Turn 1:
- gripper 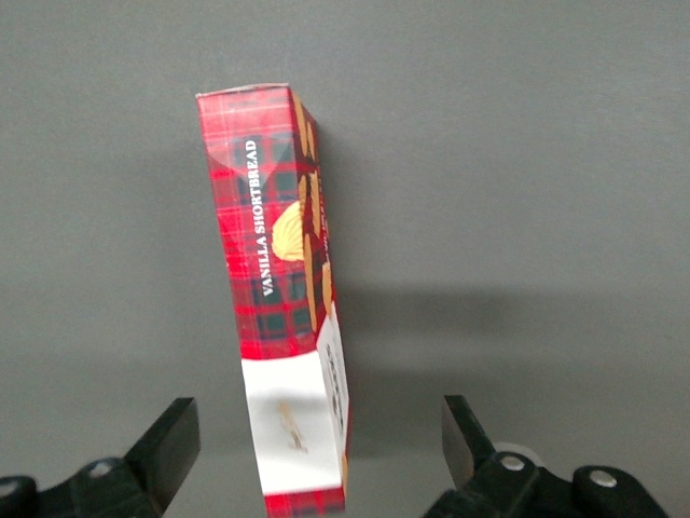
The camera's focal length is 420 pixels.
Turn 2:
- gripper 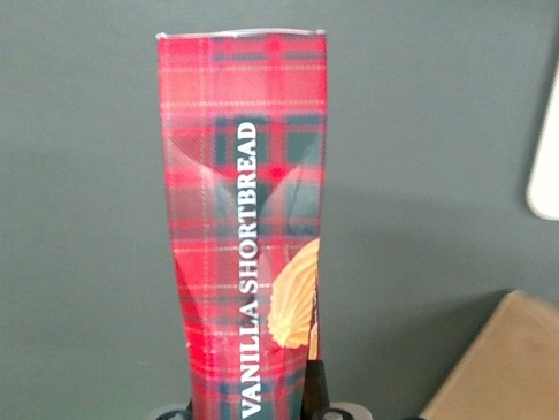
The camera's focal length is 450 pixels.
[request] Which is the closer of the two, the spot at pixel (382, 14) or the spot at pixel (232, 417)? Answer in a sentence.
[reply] Between the spot at pixel (382, 14) and the spot at pixel (232, 417), the one more in the foreground is the spot at pixel (232, 417).
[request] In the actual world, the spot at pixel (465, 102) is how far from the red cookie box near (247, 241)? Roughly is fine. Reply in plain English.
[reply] Straight-line distance, the spot at pixel (465, 102) to the red cookie box near (247, 241): 19 inches.
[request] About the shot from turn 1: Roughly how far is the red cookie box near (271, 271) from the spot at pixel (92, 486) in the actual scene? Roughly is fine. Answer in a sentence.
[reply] As the crow flies, the red cookie box near (271, 271) to the spot at pixel (92, 486) is 4 inches.
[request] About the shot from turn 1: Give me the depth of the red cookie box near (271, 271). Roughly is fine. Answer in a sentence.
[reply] From where the picture was taken, the red cookie box near (271, 271) is about 8 inches away.
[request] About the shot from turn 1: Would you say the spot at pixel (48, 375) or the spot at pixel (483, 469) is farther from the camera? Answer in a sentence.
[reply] Out of the spot at pixel (48, 375) and the spot at pixel (483, 469), the one further from the camera is the spot at pixel (48, 375).
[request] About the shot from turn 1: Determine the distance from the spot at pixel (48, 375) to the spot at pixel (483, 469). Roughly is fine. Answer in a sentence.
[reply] The actual distance between the spot at pixel (48, 375) and the spot at pixel (483, 469) is close to 13 inches.
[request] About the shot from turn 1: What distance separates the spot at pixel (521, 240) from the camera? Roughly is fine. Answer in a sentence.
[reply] Relative to the camera, the spot at pixel (521, 240) sits at a depth of 11 inches.
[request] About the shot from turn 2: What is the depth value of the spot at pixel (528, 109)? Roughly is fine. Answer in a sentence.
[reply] Looking through the camera, the spot at pixel (528, 109) is about 20 inches away.
